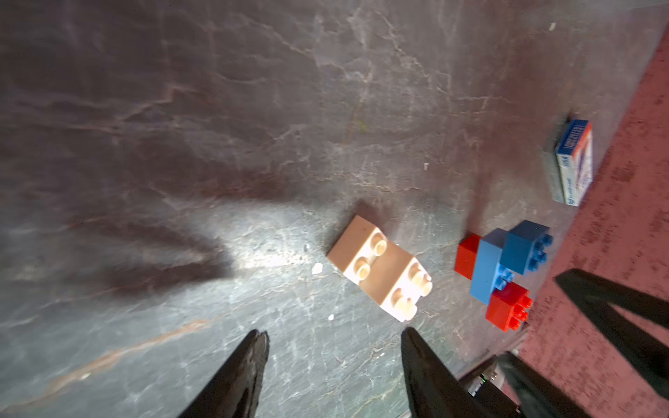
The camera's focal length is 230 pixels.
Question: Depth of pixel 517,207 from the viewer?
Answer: 302 millimetres

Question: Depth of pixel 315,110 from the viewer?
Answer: 112 millimetres

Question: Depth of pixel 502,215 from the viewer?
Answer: 285 millimetres

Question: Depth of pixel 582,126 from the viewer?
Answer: 302 millimetres

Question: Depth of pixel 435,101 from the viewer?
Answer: 156 millimetres

